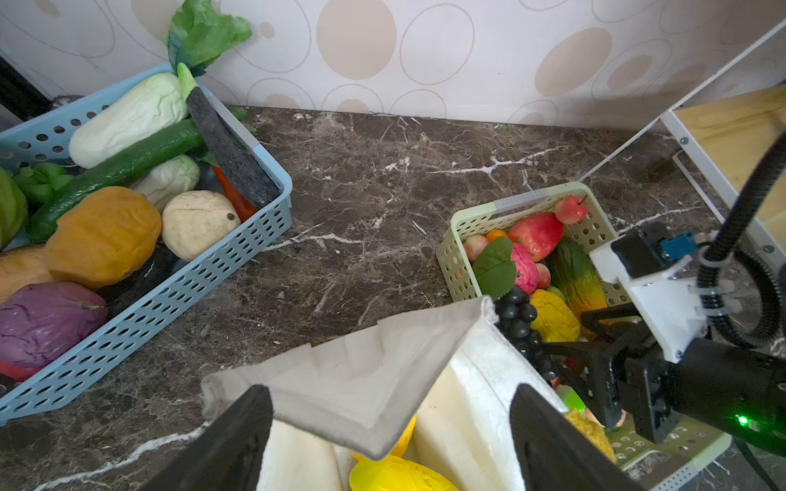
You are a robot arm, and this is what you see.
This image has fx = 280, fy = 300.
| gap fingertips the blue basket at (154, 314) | 10.6 in. |
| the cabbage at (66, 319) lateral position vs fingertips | 9.1 in left. |
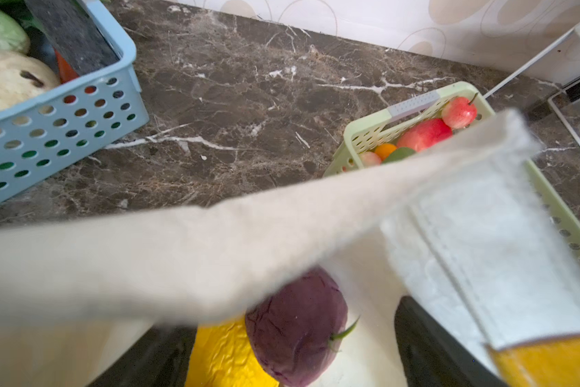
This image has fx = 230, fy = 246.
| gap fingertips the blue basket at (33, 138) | 8.7 in. |
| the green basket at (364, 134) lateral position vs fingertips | 2.8 in right. |
